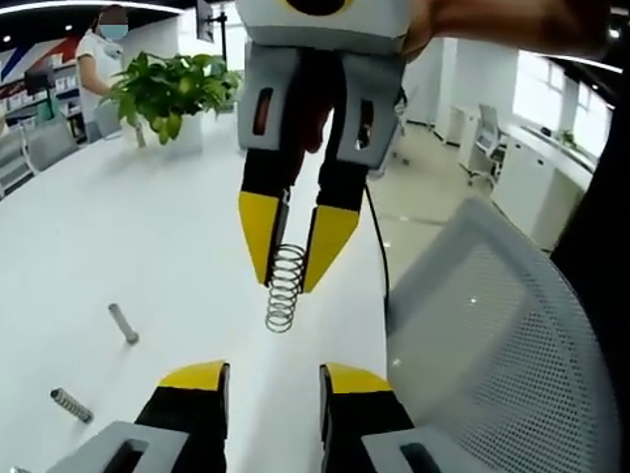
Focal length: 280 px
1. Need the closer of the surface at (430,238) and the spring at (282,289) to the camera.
The spring at (282,289)
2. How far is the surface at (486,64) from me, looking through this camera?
323.7 cm
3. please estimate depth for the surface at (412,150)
360.4 cm
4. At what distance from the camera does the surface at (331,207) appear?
12.8 cm
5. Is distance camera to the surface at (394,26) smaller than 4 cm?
No
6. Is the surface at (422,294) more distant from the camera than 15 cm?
Yes
